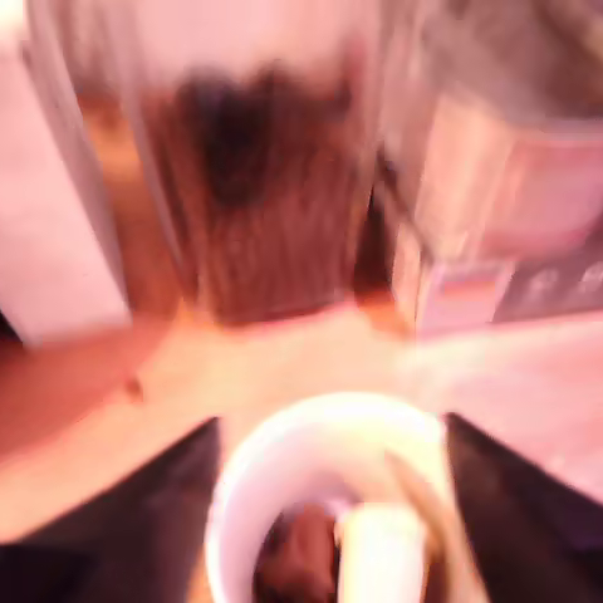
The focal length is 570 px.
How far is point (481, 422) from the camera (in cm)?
25.9
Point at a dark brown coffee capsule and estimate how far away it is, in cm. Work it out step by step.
Position in the image: (298, 560)
Edges: (260, 554), (334, 554)
Size in the image = 334 - 260 = 74 px
Real size ≈ 2.5 cm
Distance from the camera = focal length × real size / size in the image = 570 × 2.5 / 74 = 19.3 cm
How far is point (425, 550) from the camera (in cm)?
18.2
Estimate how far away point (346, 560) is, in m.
0.180
